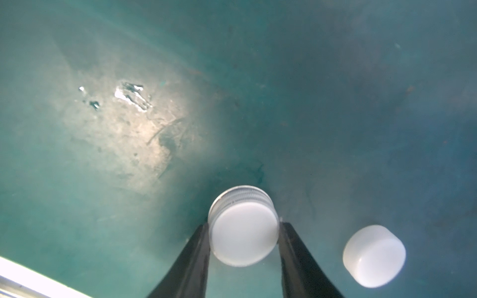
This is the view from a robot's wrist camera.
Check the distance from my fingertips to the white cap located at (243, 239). 0.7 cm
